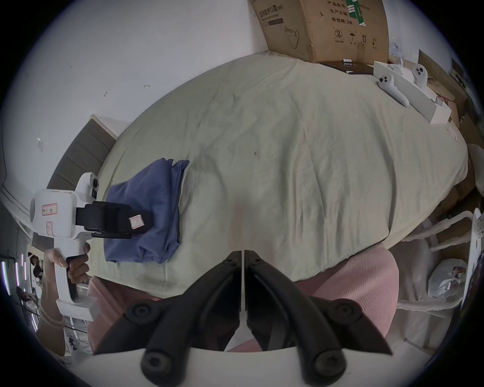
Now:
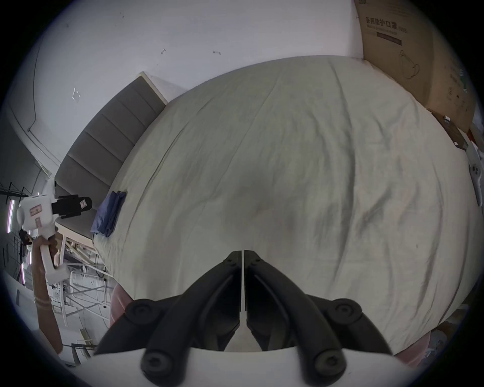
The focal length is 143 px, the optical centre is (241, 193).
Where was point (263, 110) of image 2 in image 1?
[165, 123]
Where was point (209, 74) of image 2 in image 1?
[145, 105]
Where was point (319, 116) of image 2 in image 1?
[193, 112]
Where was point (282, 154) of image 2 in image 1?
[165, 145]
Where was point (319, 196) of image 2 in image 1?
[175, 158]
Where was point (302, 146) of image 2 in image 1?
[175, 136]
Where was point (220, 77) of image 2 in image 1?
[152, 105]
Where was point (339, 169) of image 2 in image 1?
[190, 138]
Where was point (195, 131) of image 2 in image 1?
[130, 152]
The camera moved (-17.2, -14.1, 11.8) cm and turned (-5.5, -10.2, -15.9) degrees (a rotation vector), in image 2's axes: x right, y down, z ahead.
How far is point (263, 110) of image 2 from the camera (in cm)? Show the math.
In image 1: (165, 123)
Lens distortion: too large to triangulate
Depth by eye ≈ 32.5 cm
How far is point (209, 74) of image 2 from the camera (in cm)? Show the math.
In image 1: (145, 105)
Lens distortion: too large to triangulate
Depth by eye ≈ 75.0 cm
